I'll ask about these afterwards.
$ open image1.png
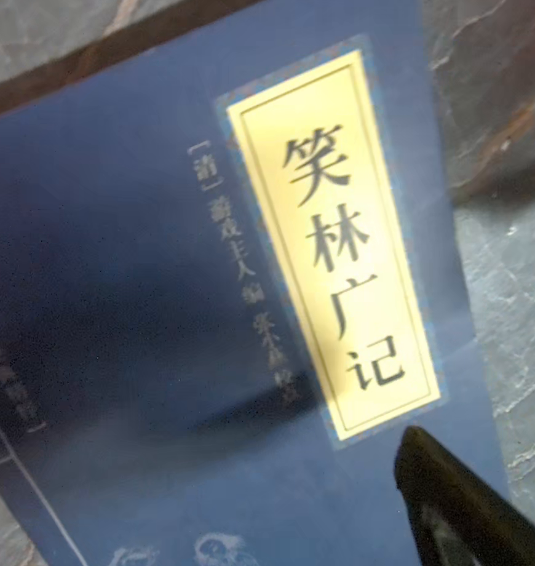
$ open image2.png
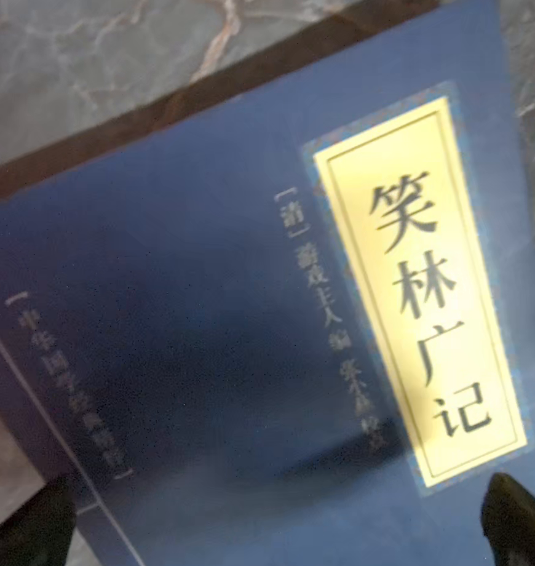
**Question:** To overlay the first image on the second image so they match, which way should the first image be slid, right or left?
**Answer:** right

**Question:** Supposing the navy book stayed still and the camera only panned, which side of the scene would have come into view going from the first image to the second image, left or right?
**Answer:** left

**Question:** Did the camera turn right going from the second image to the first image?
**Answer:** yes

